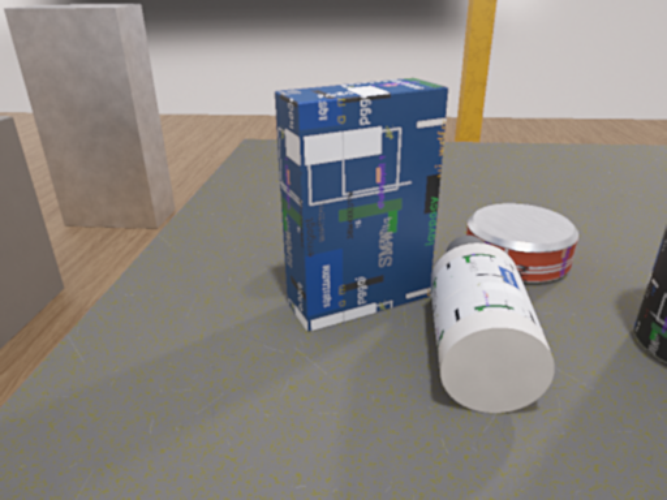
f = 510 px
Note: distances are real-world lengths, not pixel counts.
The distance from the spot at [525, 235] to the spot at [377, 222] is 0.135 m.
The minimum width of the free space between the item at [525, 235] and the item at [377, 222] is 0.055 m.
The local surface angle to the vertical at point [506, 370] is 0 degrees.
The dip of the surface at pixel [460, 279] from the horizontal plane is 32 degrees.
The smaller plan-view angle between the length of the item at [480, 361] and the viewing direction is 7 degrees.
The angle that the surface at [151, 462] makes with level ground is 0 degrees.
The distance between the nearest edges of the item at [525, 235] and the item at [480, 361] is 0.015 m.
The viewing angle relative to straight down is 62 degrees.
